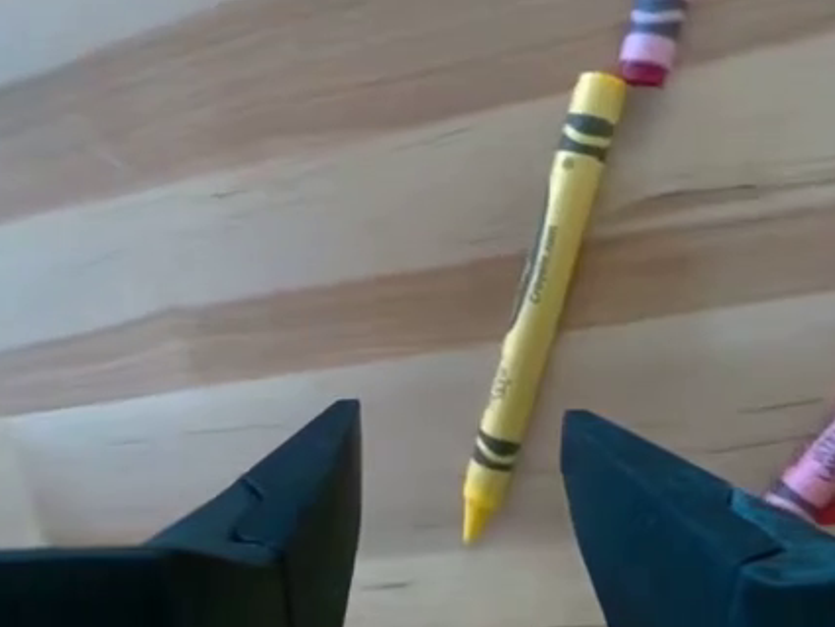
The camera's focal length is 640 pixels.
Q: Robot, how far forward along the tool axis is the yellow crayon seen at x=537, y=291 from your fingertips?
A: 1.9 cm ahead.
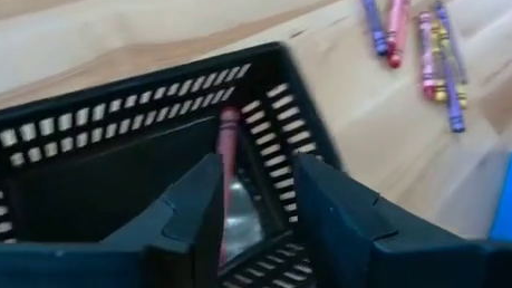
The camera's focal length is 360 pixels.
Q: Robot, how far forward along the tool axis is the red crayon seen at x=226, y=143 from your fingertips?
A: 9.2 cm ahead.
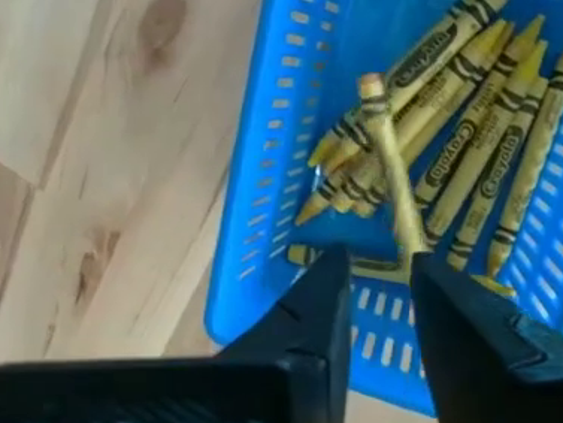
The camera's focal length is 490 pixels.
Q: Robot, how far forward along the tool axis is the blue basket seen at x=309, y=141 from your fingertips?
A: 9.3 cm ahead.
